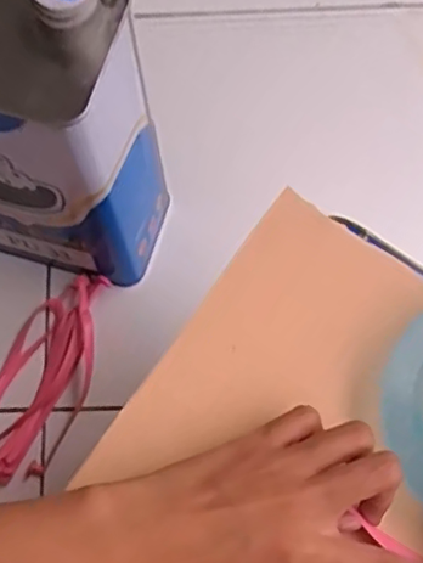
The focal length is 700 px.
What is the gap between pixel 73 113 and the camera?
0.43m

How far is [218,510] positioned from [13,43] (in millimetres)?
320

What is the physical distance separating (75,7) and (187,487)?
278mm

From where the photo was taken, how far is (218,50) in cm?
75.9

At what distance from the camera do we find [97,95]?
1.450 feet

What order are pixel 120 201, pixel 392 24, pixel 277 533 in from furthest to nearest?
pixel 392 24 > pixel 120 201 > pixel 277 533

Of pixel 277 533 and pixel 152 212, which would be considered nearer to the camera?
pixel 277 533

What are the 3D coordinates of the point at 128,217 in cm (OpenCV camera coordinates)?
(-6.6, -4.9, 57.7)

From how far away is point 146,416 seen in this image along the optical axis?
0.35m

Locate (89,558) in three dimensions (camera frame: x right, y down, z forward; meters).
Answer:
(-0.052, 0.116, 0.280)

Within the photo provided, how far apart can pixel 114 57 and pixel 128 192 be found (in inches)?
5.16

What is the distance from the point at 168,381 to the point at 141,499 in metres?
0.07

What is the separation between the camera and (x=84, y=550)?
11.01 inches

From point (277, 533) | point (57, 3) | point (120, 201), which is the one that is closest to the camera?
point (277, 533)

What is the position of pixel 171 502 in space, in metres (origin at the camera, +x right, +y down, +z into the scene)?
(-0.017, 0.096, 0.295)

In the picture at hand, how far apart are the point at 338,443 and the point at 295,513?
3.8 cm

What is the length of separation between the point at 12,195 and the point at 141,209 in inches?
4.05

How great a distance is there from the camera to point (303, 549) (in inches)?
11.18

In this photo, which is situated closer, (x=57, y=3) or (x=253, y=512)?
(x=253, y=512)

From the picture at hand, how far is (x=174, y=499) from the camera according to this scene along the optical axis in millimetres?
297

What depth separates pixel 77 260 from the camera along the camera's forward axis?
24.28 inches

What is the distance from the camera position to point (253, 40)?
0.76m

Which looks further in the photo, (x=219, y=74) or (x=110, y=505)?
(x=219, y=74)
